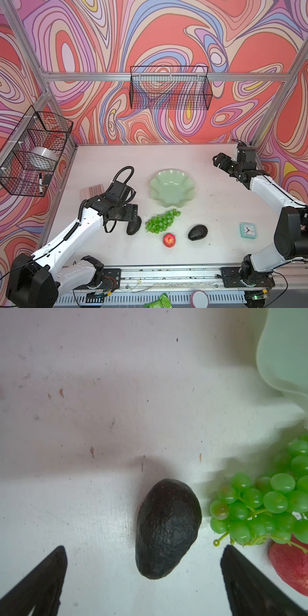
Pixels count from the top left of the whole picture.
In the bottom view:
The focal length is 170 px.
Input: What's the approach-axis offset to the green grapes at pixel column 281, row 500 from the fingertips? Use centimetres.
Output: approx. 6.0 centimetres
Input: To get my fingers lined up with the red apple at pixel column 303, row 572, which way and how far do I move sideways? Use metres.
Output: right by 0.169 metres
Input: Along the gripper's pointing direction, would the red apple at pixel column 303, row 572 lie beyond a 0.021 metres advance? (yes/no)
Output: yes
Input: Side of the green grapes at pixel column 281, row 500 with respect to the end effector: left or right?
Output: right
